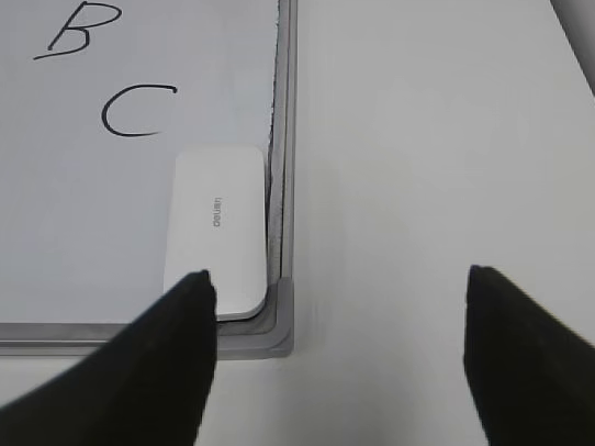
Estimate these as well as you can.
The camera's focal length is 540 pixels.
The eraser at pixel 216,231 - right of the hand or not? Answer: no
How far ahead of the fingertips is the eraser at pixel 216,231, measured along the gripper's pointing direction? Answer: 19.5 cm.
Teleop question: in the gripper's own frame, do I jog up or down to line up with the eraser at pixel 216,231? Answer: Down.
